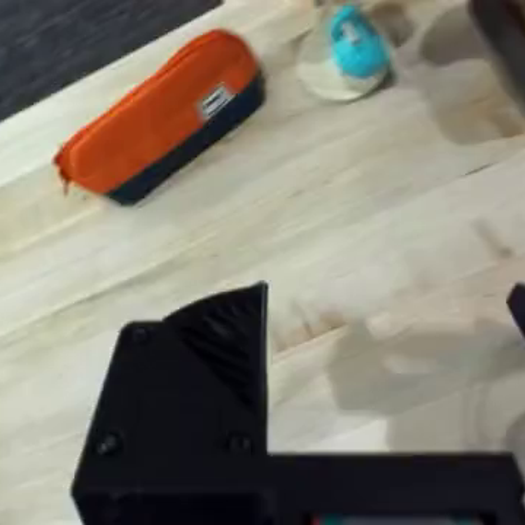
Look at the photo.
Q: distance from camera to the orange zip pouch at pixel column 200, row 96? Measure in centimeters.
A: 53.7
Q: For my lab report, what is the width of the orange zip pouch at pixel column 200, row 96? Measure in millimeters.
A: 96
